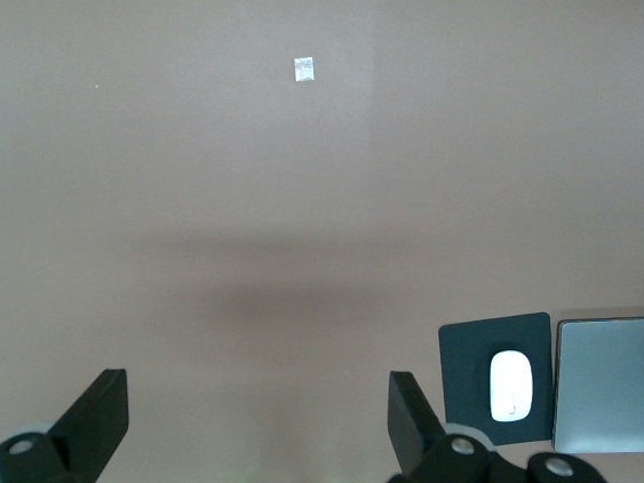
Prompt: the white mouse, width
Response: 6.1 centimeters

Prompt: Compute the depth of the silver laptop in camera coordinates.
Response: 63.6 centimeters

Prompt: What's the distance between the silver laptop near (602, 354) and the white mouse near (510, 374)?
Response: 13.6 centimeters

